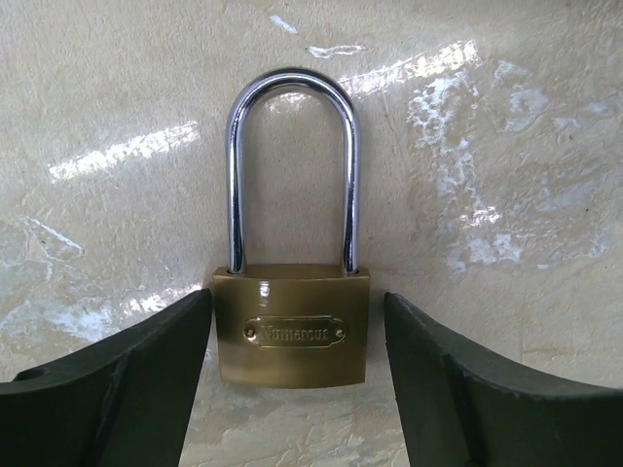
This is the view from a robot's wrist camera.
Prompt: Jaw opening for the brass padlock at (293, 320)?
1) 4.8 centimetres
2) 8.2 centimetres
Response: 1) 4.8 centimetres

Prompt: How far away does the brass padlock at (293, 320) sit from the point where this was shot?
1) 22.4 centimetres
2) 13.7 centimetres
3) 8.4 centimetres
Response: 2) 13.7 centimetres

Prompt: I'd like the real length of the brass padlock at (293, 320), please.
1) 19.7 centimetres
2) 11.5 centimetres
3) 3.9 centimetres
4) 6.7 centimetres
Response: 2) 11.5 centimetres

